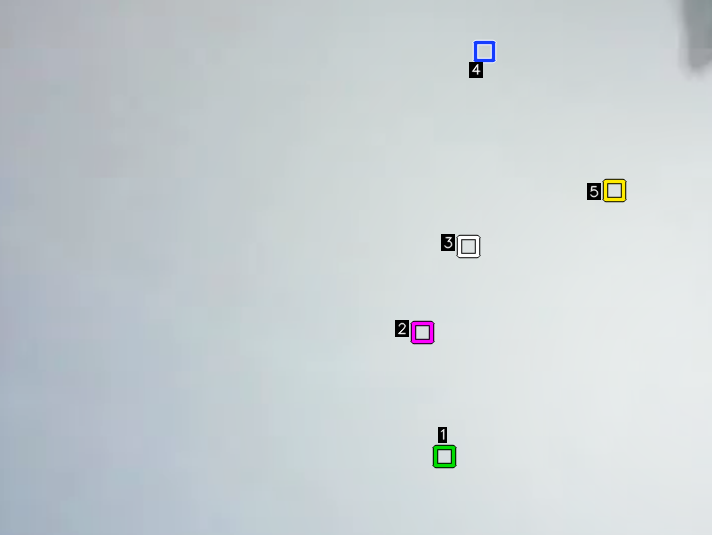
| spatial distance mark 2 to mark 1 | 2.7 centimetres |
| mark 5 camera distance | 22.6 centimetres |
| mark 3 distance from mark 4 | 5.8 centimetres |
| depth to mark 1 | 18.8 centimetres |
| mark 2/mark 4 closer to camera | mark 2 |
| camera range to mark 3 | 21.1 centimetres |
